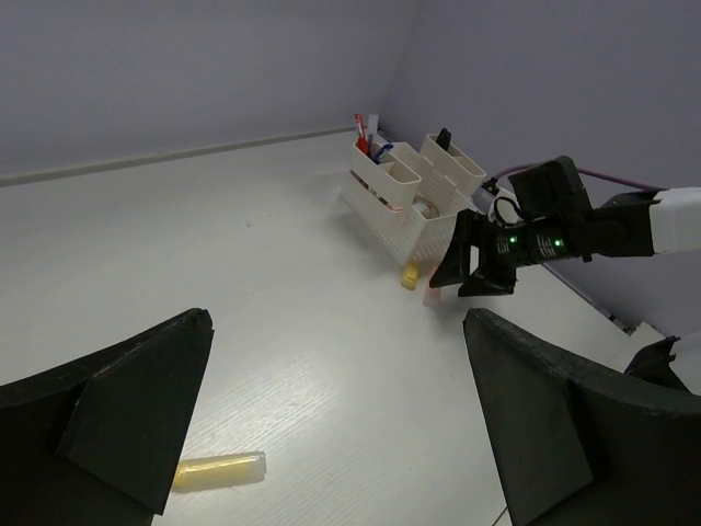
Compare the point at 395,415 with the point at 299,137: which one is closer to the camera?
The point at 395,415.
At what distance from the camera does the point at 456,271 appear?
About 592 mm.
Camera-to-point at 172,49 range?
About 635 mm.
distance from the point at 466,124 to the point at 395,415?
About 654 mm.
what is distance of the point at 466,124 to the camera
About 905 mm.
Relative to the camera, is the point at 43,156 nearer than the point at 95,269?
No.
